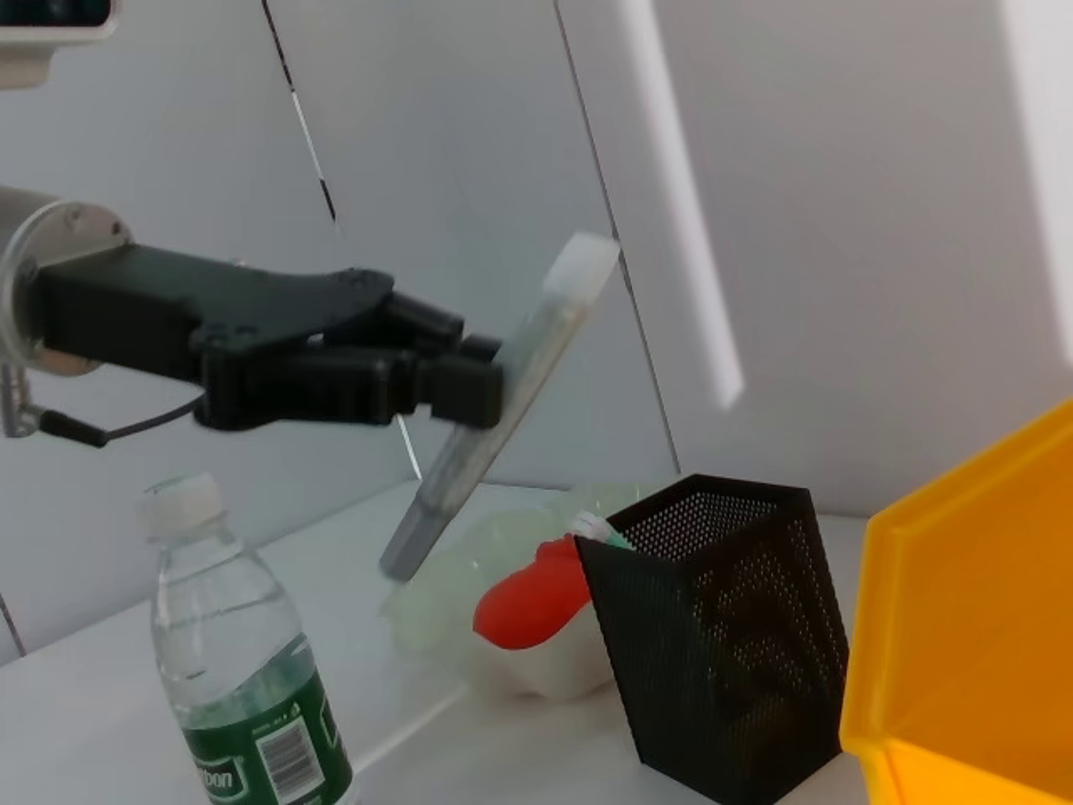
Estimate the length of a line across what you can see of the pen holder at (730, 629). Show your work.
Actual span ≈ 9.8 cm
Opposite edges: (614, 672), (838, 610)
Span in the image = sqrt((838 - 614)^2 + (672 - 610)^2) = 232 px
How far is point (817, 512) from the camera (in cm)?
67.6
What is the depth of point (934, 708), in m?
0.338
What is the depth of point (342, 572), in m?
0.843
